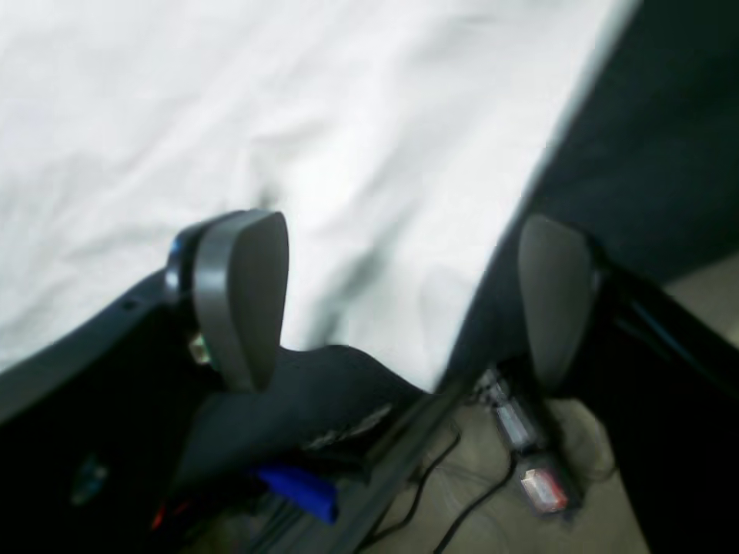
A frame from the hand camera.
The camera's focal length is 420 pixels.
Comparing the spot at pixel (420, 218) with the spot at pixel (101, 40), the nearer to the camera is the spot at pixel (420, 218).
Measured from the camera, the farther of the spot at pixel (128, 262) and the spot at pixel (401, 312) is the spot at pixel (128, 262).
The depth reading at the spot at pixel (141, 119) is 26.1 cm.
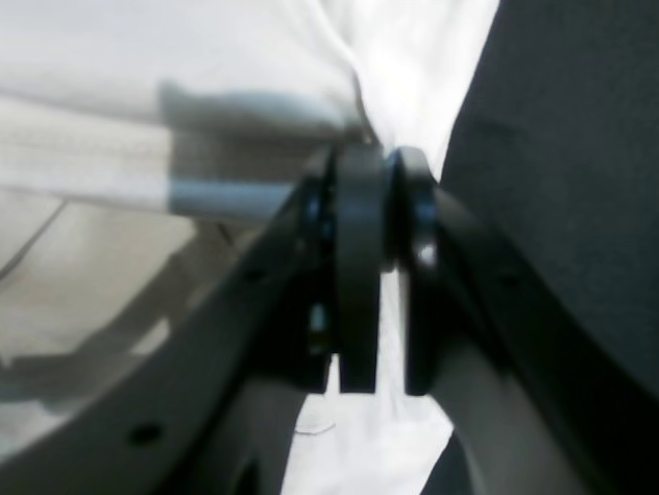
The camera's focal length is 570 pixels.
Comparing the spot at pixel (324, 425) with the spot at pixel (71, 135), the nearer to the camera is the spot at pixel (71, 135).
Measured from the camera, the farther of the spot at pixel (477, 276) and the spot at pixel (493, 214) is the spot at pixel (493, 214).
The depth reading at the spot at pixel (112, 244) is 16.9 cm.
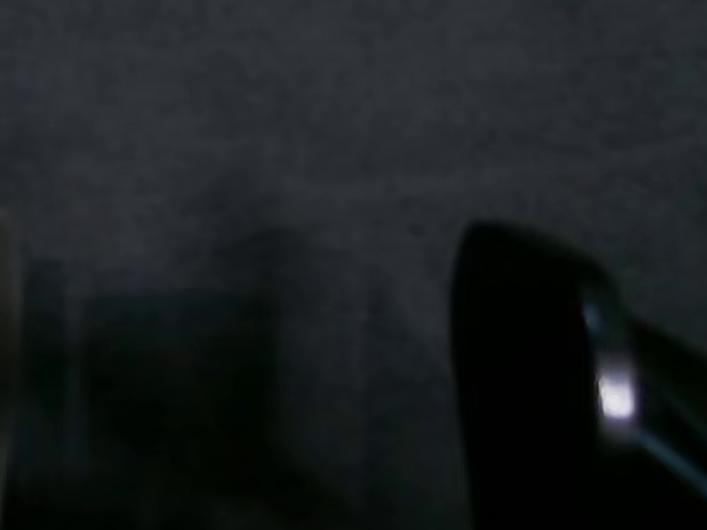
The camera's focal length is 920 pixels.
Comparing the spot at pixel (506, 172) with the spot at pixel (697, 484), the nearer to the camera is the spot at pixel (697, 484).
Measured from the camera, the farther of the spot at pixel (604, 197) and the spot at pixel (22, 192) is the spot at pixel (604, 197).
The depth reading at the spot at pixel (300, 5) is 16.5 cm.
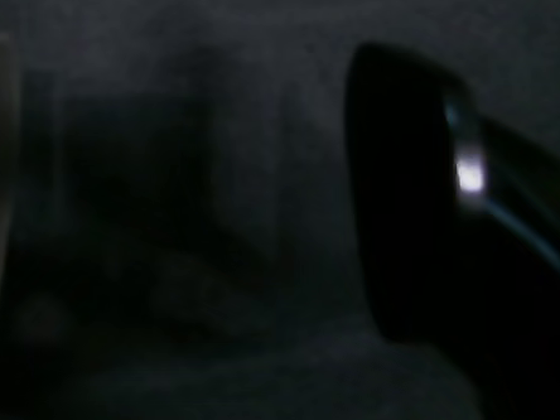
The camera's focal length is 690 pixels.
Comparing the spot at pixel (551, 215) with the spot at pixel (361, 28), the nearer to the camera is the spot at pixel (551, 215).
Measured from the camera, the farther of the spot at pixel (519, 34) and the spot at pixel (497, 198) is the spot at pixel (519, 34).
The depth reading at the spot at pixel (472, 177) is 8.1 cm.
